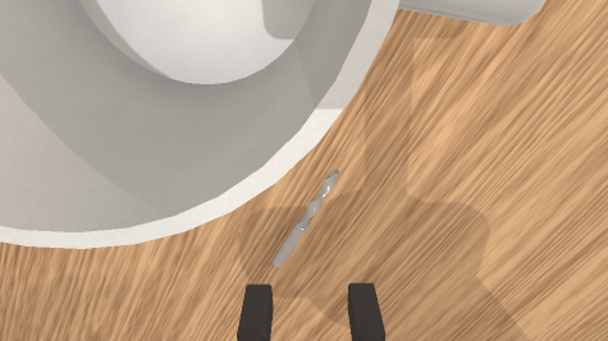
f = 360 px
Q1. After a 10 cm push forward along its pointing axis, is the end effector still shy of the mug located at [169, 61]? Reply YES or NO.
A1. NO

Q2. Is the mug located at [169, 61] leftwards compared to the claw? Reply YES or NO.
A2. YES

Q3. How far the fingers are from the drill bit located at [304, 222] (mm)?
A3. 52 mm

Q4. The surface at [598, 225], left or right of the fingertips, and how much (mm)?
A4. right by 145 mm

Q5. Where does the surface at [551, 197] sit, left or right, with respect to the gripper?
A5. right

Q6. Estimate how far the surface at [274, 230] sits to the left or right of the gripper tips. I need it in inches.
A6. left by 0.7 in

